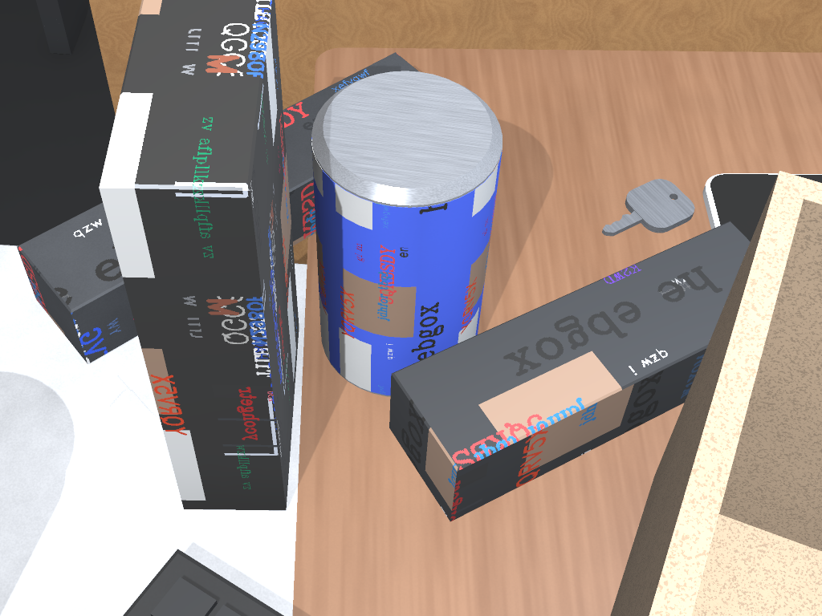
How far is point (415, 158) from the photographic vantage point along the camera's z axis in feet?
1.24

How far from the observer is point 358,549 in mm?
423

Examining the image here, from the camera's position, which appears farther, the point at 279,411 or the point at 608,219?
the point at 608,219

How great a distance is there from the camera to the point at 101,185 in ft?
0.96

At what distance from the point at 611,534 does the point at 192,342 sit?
0.18m

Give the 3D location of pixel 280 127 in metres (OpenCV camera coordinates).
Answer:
(-0.044, -0.061, 0.379)

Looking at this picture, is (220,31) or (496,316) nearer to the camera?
(220,31)

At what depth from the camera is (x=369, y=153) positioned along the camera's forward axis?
37.9 cm

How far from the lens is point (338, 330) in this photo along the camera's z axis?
442 millimetres

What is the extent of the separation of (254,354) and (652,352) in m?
0.16

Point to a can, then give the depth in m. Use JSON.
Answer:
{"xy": [401, 220], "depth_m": 0.376}

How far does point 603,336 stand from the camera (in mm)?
438

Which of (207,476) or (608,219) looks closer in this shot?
(207,476)

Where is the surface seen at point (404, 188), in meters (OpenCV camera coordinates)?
(-0.002, -0.039, 0.370)

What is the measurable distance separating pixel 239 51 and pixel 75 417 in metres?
0.20

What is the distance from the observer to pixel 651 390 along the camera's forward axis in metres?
0.44

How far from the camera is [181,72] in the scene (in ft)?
1.05

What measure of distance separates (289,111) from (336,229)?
0.14 metres
